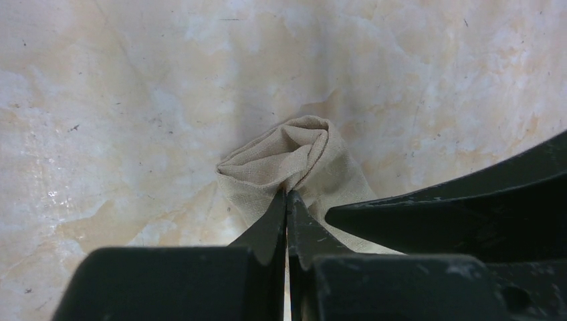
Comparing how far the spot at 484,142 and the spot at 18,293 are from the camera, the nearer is the spot at 18,293.
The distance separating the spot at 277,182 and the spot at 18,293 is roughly 14.6 cm.
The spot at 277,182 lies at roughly 15.2 cm from the camera.
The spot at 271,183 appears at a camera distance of 15.2 cm.
